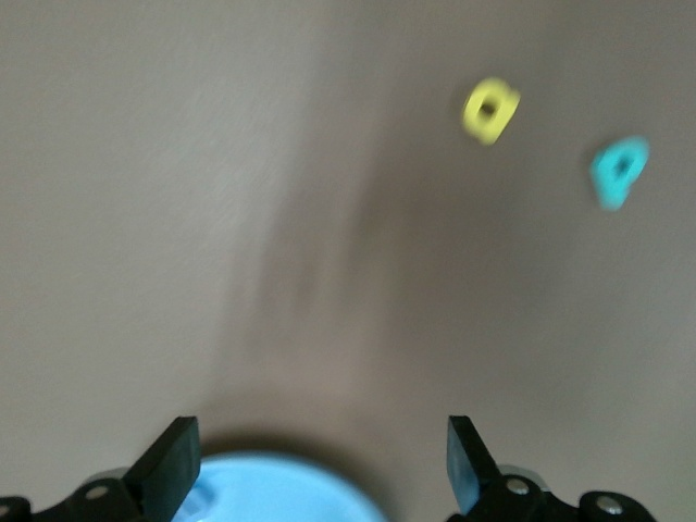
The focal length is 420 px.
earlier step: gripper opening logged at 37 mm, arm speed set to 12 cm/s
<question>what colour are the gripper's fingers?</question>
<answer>the gripper's fingers are black.</answer>
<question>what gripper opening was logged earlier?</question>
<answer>the gripper opening was logged at 37 mm.</answer>
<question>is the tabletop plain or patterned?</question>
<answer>plain, no obvious pattern</answer>
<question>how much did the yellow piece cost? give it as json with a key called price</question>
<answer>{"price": "can't tell from the photo"}</answer>
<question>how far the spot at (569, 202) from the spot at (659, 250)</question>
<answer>That's roughly 6.9 cm.</answer>
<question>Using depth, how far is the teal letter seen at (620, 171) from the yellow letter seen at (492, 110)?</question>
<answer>My estimate is 8.5 cm.</answer>
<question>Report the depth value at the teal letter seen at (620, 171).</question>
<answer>The camera is 24.0 cm from the teal letter seen at (620, 171).</answer>
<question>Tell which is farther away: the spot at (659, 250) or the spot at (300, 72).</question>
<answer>The spot at (659, 250) is farther.</answer>
